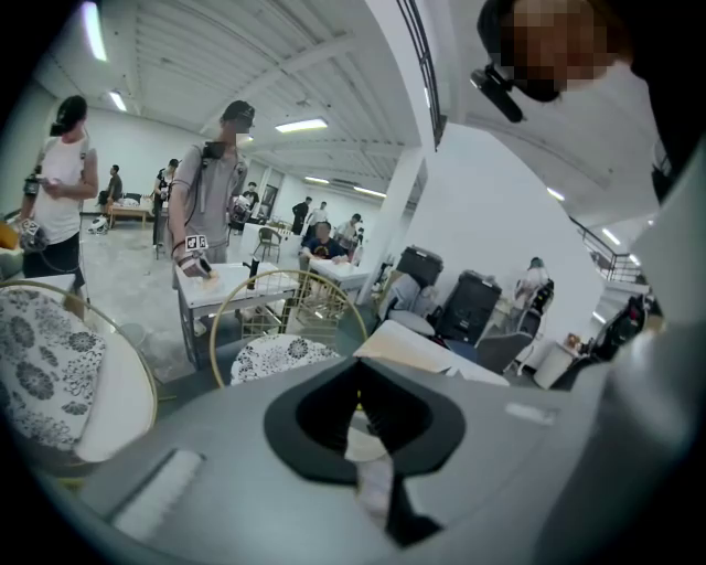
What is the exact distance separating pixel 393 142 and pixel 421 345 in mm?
3016

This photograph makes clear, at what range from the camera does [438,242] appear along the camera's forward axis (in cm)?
254.4

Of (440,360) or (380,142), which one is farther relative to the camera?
(380,142)

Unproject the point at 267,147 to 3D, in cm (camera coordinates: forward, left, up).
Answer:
(368.9, 242.9, 358.5)

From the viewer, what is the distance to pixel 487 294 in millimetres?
1663

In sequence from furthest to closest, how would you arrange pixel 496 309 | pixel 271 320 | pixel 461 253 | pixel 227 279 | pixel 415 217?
1. pixel 415 217
2. pixel 461 253
3. pixel 496 309
4. pixel 271 320
5. pixel 227 279

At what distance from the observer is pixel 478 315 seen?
171.3 cm

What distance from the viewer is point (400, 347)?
1.836 feet

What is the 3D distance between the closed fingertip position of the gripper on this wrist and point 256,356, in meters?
0.535

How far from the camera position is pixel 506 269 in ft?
6.861

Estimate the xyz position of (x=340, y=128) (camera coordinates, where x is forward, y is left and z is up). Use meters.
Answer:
(2.230, 0.221, 2.427)

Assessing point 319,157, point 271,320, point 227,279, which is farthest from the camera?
point 319,157

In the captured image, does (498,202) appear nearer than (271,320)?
No

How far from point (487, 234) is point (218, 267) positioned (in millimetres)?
3314

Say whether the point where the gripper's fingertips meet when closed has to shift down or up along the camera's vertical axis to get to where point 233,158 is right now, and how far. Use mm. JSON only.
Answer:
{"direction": "up", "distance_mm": 794}

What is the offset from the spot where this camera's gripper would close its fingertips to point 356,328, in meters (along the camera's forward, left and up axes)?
(1.754, -0.029, -0.575)

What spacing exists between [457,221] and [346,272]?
2027 mm

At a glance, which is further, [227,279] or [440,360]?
[227,279]

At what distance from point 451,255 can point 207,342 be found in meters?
3.072

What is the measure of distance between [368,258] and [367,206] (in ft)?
11.116

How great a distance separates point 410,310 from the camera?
5.199ft

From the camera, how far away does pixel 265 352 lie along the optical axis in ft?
1.663

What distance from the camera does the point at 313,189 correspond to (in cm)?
515.6

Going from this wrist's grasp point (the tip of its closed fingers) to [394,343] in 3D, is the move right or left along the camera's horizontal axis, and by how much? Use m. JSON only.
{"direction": "right", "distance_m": 0.140}

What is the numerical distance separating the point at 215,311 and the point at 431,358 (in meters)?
1.005

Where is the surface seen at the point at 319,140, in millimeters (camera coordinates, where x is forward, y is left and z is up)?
(2944, 732, 2857)

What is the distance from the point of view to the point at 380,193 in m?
4.399
